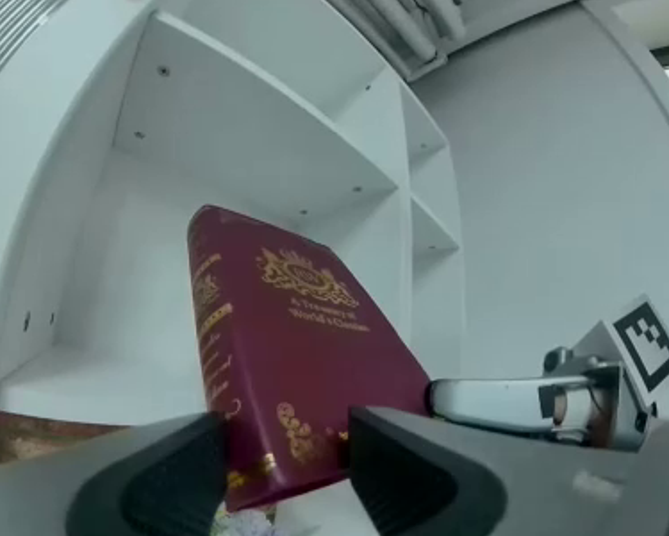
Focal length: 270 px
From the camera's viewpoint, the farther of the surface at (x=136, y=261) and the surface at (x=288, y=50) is the surface at (x=288, y=50).
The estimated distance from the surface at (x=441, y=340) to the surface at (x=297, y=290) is 21.0 inches.
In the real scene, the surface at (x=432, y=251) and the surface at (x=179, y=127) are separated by 22.6 inches, point to point.
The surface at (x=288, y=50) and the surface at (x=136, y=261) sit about 19.8 inches from each other.
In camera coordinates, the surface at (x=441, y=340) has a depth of 23.0 inches.
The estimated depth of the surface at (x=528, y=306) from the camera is 29.9 inches.
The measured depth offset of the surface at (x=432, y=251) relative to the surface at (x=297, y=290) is 19.7 inches.
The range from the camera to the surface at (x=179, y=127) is 11.5 inches.
